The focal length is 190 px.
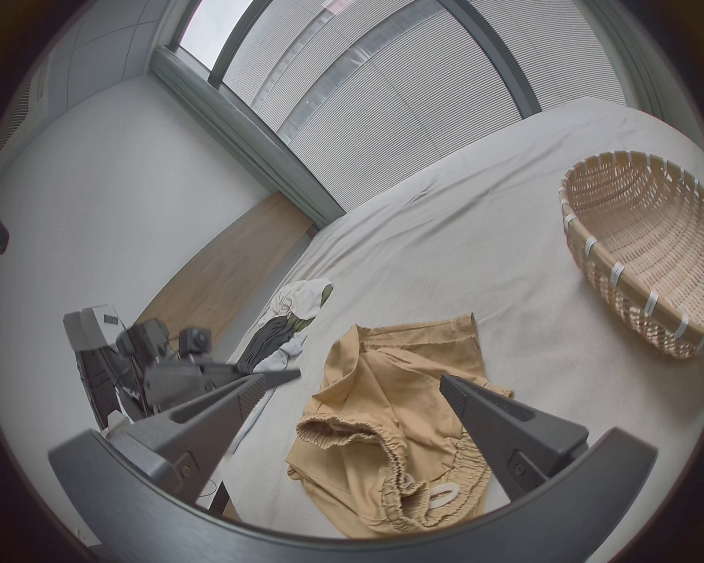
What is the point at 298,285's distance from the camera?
66.1cm

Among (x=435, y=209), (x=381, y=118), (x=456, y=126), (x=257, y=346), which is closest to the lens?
(x=435, y=209)

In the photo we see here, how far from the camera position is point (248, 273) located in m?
1.03

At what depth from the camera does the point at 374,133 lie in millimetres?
966

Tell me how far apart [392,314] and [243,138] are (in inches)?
60.15

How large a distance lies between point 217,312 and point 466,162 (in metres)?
1.32

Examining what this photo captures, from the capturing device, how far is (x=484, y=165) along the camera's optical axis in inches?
17.89

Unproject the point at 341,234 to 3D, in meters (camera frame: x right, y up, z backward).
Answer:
(-0.049, 0.246, -0.959)

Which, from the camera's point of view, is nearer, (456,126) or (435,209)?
(435,209)

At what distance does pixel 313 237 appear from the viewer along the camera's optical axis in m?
1.50

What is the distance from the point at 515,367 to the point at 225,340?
3.704ft

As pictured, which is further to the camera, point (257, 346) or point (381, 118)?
point (381, 118)

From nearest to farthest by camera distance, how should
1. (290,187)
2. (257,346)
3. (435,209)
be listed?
(435,209) → (257,346) → (290,187)

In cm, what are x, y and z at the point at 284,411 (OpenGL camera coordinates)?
(-13.7, -26.4, -32.9)

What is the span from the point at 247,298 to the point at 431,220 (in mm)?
994

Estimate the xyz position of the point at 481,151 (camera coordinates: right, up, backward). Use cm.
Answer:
(50.0, 50.2, -55.3)

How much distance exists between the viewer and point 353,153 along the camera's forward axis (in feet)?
3.61

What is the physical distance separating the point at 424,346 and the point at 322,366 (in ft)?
0.71

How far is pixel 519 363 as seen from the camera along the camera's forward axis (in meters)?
0.14

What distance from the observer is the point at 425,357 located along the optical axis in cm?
21.6

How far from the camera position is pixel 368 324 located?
352mm

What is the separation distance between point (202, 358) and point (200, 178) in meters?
1.45

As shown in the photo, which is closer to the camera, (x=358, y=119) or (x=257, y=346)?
(x=257, y=346)
